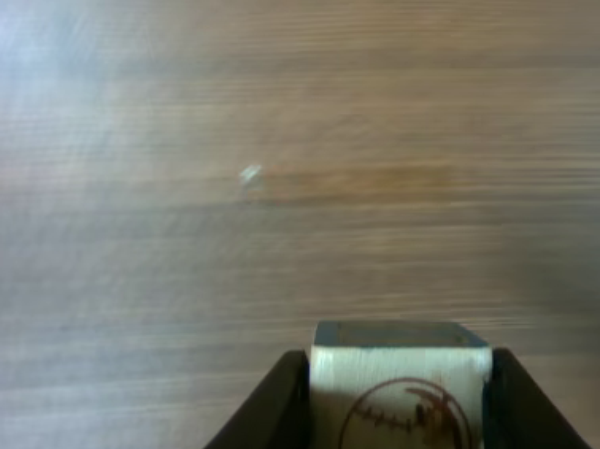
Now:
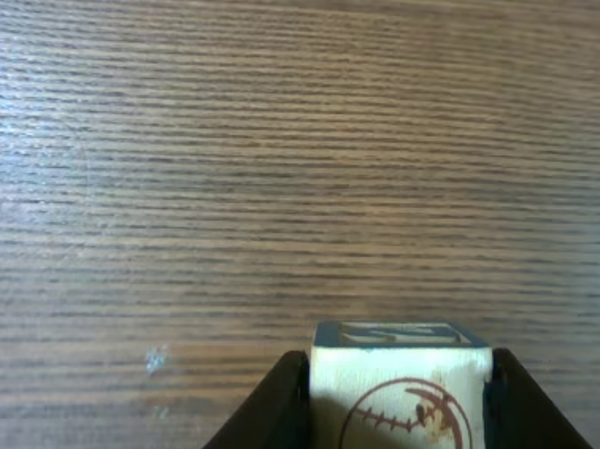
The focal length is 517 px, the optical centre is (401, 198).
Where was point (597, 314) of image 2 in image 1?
[525, 141]
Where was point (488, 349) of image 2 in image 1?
on the gripper
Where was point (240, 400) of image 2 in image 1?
[301, 199]
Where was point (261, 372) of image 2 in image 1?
[311, 182]
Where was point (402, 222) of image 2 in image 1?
[392, 86]
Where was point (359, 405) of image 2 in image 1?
moved
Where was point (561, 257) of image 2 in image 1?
[499, 104]
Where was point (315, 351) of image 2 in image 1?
on the gripper
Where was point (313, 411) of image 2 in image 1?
on the gripper
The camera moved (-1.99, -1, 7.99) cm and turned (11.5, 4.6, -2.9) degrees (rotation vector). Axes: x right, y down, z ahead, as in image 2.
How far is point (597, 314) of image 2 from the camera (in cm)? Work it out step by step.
In image 1: (525, 141)
Lens distortion: small
Corrected for the turn = (525, 141) rotated by (-11.5, -4.6, 2.9) degrees = (482, 250)
Shift in x = 482 − 597 = -115 px
Pixels from centre = 482 − 401 = 81 px
Depth = (focal length × move right − pixels from centre × move ahead) / shift = (517 × (-1.99) − 81 × 7.99) / (-115) = (-1028.83 − 647.19) / (-115) = -1676.02 / (-115) = 14.6 cm
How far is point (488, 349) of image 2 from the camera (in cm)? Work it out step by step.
In image 1: it moves with the camera, so can't triangulate
Depth by eye ≈ 8.3 cm
